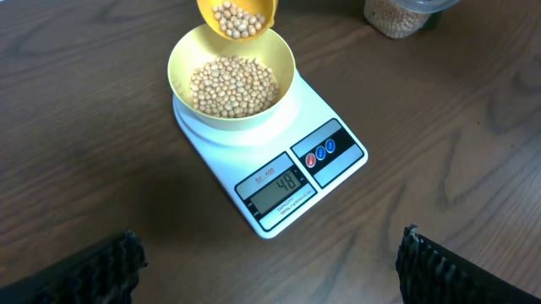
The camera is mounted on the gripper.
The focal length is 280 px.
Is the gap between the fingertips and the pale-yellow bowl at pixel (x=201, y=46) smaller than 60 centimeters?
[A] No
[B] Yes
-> B
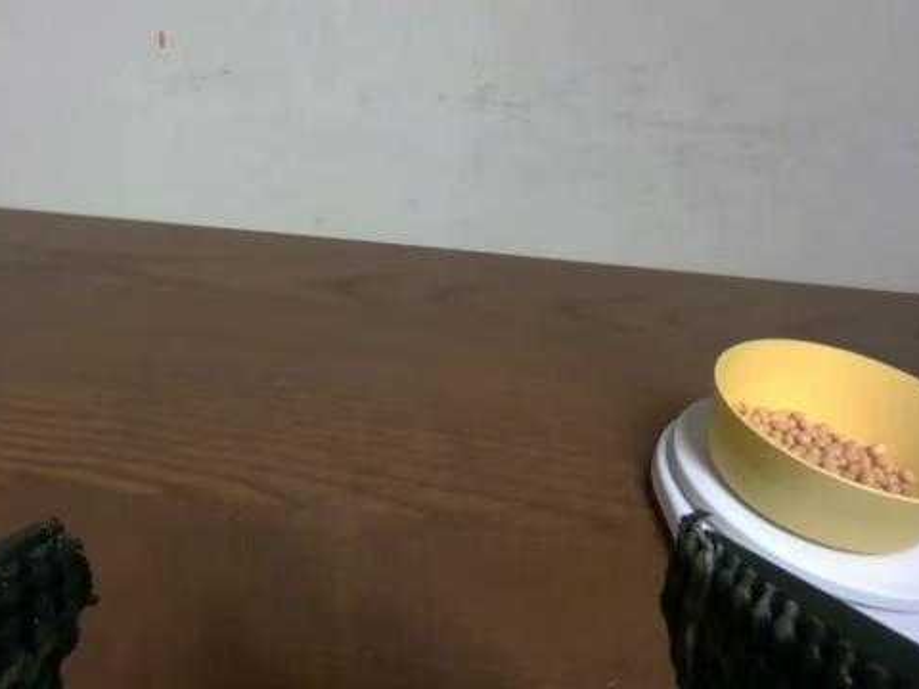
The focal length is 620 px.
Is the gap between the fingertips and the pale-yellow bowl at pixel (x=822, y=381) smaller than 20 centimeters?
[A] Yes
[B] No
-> B
